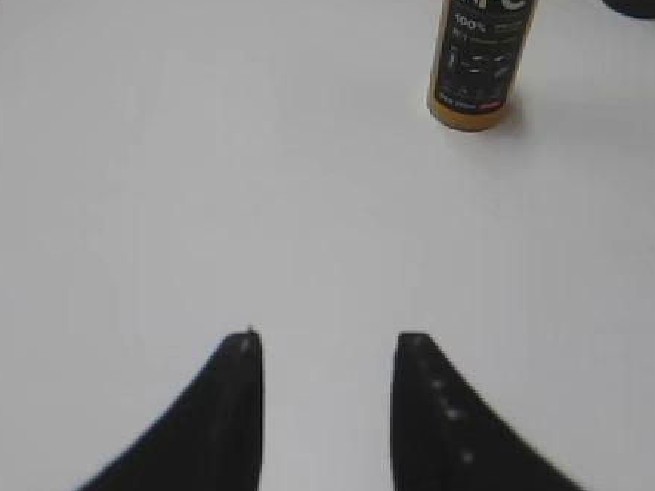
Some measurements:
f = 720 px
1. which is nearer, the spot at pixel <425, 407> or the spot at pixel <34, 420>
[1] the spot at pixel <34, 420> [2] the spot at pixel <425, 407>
[2] the spot at pixel <425, 407>
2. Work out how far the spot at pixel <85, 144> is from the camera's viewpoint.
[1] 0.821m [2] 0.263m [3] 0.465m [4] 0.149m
[3] 0.465m
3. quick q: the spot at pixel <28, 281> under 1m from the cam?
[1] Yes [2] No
[1] Yes
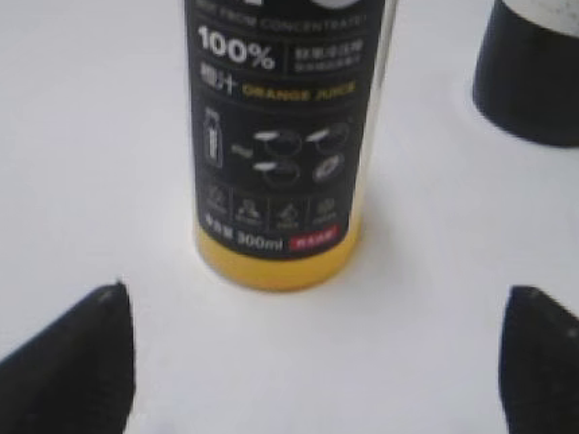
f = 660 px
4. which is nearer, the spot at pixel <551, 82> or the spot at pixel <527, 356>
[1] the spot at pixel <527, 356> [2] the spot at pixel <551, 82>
[1] the spot at pixel <527, 356>
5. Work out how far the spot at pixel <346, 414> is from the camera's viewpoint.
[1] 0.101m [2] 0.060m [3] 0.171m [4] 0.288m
[3] 0.171m
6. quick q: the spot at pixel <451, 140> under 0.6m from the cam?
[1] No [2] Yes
[2] Yes
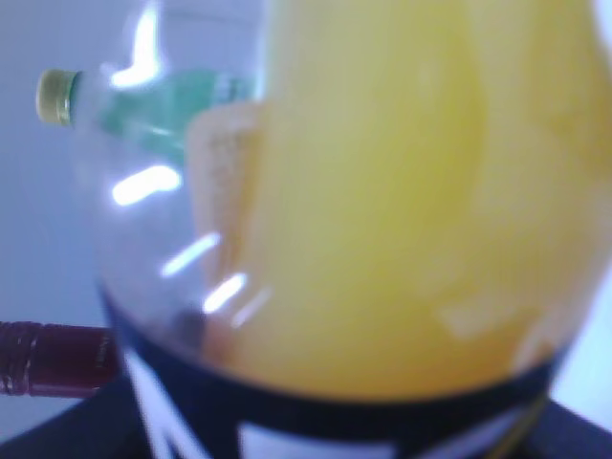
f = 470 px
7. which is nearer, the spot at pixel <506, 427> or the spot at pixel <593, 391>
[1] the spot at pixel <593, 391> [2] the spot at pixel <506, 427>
[2] the spot at pixel <506, 427>
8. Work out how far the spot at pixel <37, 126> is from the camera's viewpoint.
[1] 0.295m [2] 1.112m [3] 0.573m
[1] 0.295m
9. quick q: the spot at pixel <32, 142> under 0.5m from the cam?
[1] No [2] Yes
[2] Yes
